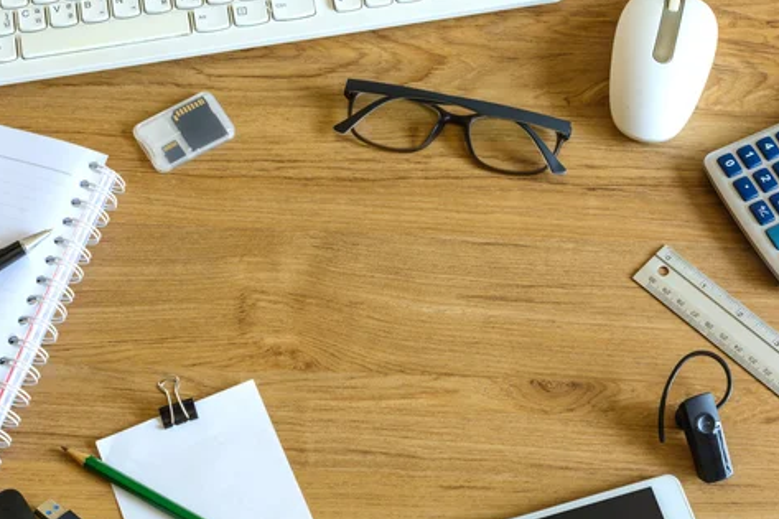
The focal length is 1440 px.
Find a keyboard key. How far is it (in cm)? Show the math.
Position in the image: (104, 35)
Opposite edges: (22, 46), (188, 22)
Span in the image = sqrt((188 - 22)^2 + (46 - 22)^2) = 168 px
Actual span ≈ 10.1 cm
Distance from the camera = focal length * actual span / span in the image = 1440 * 10.1 / 168 = 86.6 cm
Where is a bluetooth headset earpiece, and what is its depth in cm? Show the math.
Position in the image: (702, 424)
Opposite edges: (689, 353), (713, 481)
Span in the image = sqrt((713 - 689)^2 + (481 - 353)^2) = 130 px
Actual span ≈ 7.1 cm
Distance from the camera = focal length * actual span / span in the image = 1440 * 7.1 / 130 = 78.6 cm
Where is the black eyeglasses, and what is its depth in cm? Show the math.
Position in the image: (430, 117)
Opposite edges: (349, 106), (560, 147)
Span in the image = sqrt((560 - 349)^2 + (147 - 106)^2) = 215 px
Actual span ≈ 12.9 cm
Distance from the camera = focal length * actual span / span in the image = 1440 * 12.9 / 215 = 86.4 cm
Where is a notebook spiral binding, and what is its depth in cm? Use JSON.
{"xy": [38, 328], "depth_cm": 80.8}
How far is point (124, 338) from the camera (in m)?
0.814
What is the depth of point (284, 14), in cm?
87.0
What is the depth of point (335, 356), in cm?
81.1
